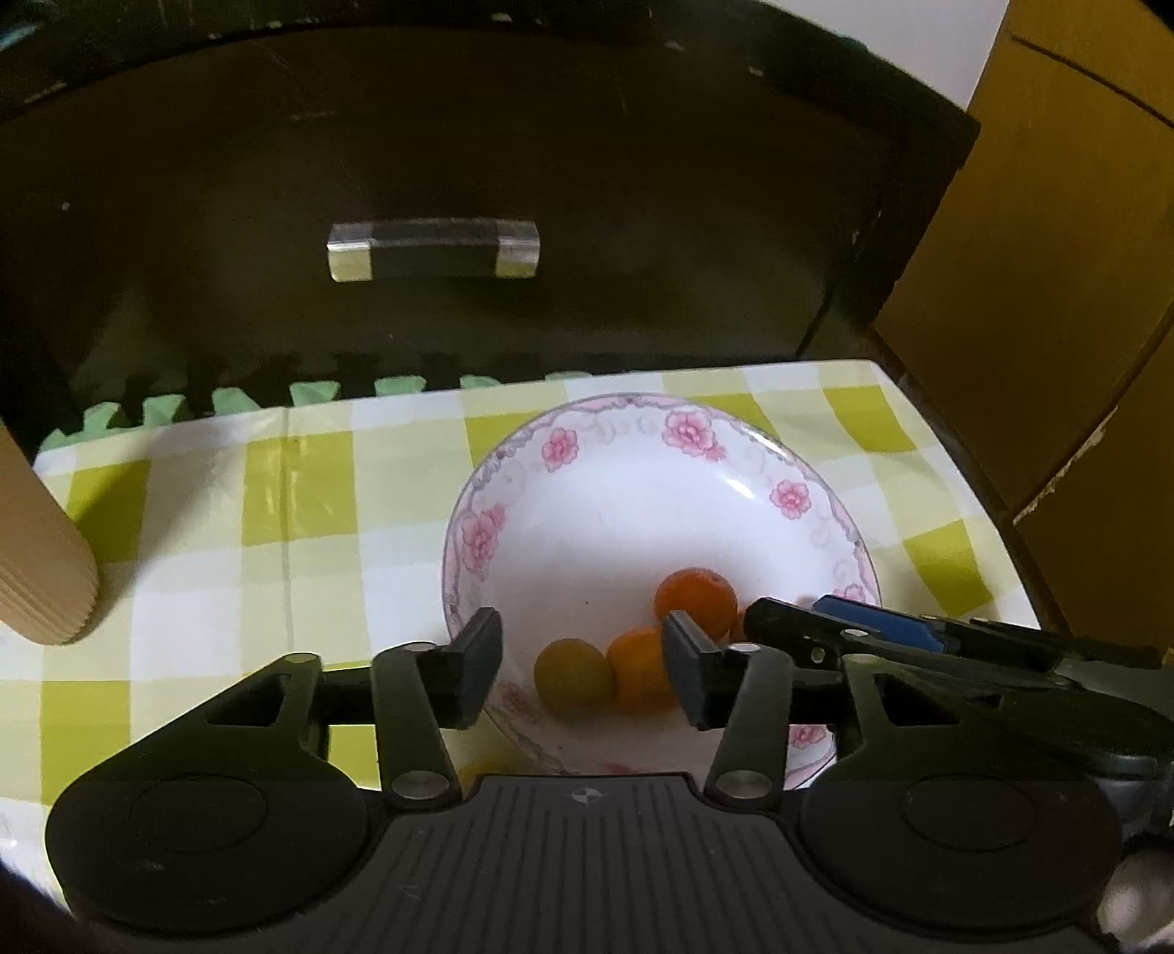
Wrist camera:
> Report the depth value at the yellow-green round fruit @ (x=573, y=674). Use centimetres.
About 17.8 cm from the camera.
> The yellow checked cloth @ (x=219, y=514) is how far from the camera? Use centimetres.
Around 21.1 cm.
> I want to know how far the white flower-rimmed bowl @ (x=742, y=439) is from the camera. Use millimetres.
259 mm.
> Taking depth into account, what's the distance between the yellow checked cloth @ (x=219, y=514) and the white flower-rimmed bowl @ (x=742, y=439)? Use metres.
0.250 m
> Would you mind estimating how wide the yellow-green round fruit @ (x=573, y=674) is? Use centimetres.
Approximately 2.7 cm.
